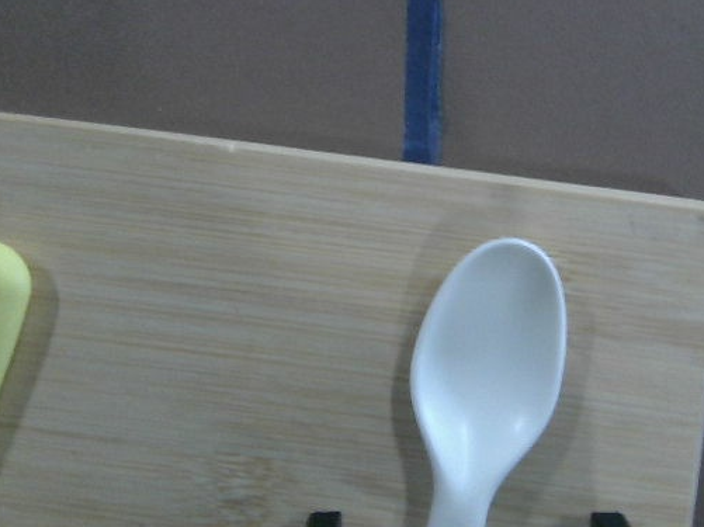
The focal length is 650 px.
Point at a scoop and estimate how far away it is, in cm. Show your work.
Pixel: (491, 350)
Opposite edges: (411, 382), (561, 382)
Size in the image = 561 - 411 = 150 px
Actual size: about 3.5 cm
Distance from the camera = focal length * actual size / size in the image = 650 * 3.5 / 150 = 15.2 cm
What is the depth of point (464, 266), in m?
0.153
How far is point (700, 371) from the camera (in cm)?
16.1
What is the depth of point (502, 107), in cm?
17.6
